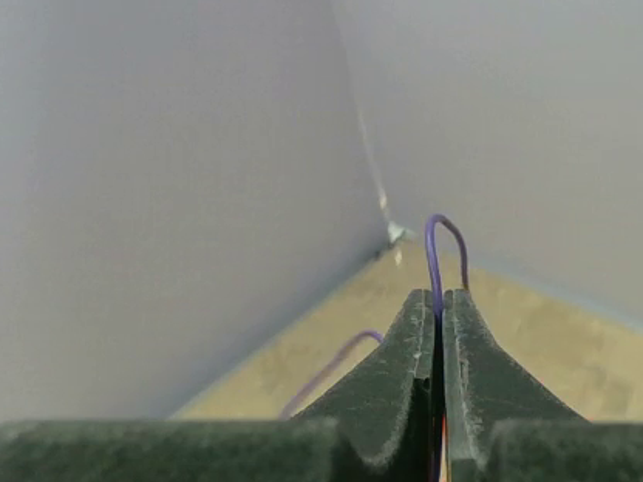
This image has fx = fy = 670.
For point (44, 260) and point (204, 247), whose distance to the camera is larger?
point (204, 247)
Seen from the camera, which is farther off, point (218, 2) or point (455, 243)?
point (455, 243)
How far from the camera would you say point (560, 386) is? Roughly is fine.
73 centimeters
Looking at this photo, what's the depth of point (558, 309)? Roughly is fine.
83 centimeters
